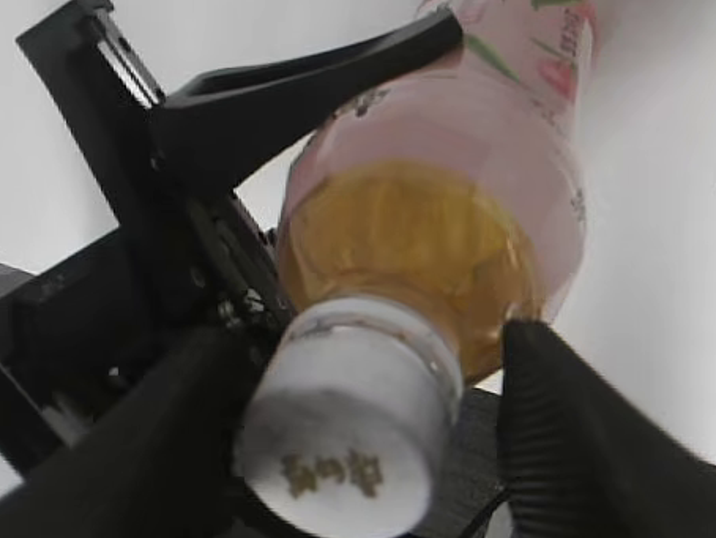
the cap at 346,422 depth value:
10.3 cm
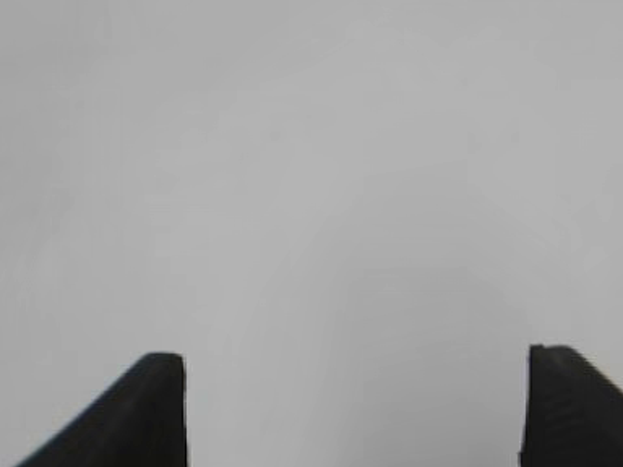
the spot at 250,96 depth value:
48.6 cm
